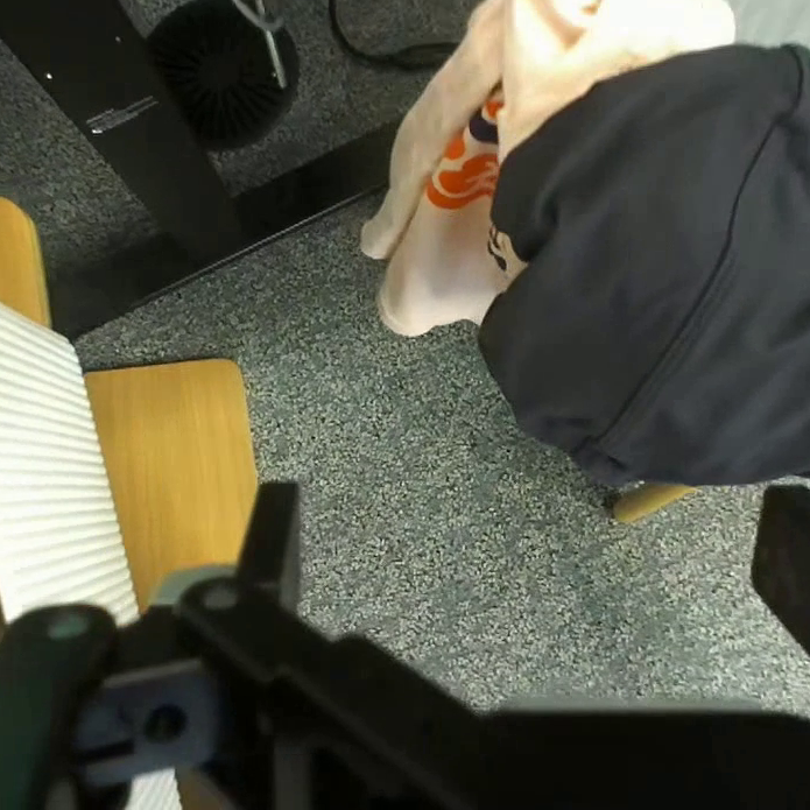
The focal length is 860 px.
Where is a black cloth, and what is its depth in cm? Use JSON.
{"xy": [737, 324], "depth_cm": 27.5}
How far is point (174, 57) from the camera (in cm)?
118.5
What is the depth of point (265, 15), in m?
0.48
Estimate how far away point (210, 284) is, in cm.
115.3
